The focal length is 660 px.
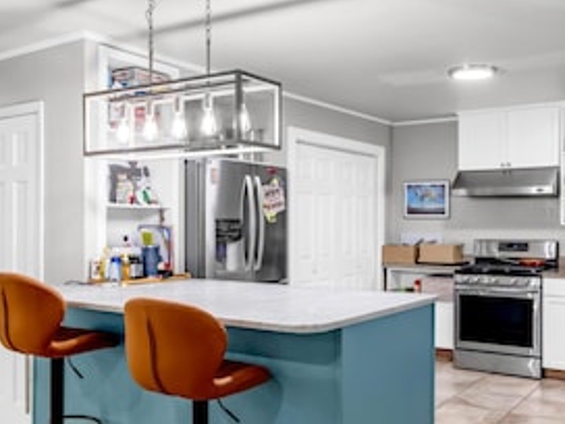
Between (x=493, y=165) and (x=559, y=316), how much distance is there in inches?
59.9

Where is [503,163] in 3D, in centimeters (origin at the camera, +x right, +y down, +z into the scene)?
(207, -45, 601)

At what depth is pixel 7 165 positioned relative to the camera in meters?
4.24

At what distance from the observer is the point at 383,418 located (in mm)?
2610

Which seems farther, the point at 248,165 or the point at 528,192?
the point at 528,192

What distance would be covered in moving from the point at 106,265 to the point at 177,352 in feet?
5.74

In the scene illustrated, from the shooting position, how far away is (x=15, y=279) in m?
2.80

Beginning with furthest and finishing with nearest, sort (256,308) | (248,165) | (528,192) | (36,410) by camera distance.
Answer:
(528,192)
(248,165)
(36,410)
(256,308)

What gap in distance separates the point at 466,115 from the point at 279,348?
433cm

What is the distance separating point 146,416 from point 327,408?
998 millimetres

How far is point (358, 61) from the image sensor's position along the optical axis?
4409 mm

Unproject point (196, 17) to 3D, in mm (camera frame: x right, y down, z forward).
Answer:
(-448, -1026, 3510)

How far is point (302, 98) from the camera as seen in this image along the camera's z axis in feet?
18.6

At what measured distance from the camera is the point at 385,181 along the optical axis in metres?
7.05

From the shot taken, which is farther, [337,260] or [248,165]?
[337,260]

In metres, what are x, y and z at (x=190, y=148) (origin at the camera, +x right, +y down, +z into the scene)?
(-0.42, -0.29, 3.04)

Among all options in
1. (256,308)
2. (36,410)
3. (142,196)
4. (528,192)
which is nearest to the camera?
(256,308)

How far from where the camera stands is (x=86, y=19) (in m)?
3.58

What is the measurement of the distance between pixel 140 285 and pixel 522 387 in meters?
3.28

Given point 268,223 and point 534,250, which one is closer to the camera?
point 268,223

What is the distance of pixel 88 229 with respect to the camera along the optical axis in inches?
149

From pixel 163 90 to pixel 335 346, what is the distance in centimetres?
144

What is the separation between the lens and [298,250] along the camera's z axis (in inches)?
223
